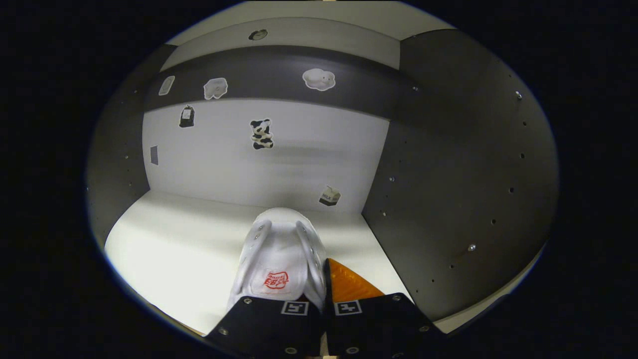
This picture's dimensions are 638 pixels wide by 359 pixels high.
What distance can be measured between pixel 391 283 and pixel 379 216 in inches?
5.09

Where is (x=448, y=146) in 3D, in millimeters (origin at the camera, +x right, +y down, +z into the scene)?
(134, -43, 122)

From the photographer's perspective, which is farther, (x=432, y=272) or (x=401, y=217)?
(x=401, y=217)

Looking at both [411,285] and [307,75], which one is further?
[307,75]

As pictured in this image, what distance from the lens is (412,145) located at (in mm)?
182

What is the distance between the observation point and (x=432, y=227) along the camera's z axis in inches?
5.31

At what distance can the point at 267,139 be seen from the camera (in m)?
0.222

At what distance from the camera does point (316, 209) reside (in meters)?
0.297

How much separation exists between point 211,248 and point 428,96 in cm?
36.7

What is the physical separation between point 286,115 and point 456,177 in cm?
23.0

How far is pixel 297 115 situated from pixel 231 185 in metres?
0.174

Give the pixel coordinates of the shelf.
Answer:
[189, 239]

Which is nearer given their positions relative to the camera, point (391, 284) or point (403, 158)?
point (391, 284)

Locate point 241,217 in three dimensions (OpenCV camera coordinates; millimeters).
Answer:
(-135, 66, 244)

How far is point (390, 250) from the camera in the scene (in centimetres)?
20.2

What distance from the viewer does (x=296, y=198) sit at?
0.918 ft

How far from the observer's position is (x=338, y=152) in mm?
248

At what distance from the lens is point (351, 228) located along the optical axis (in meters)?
0.268
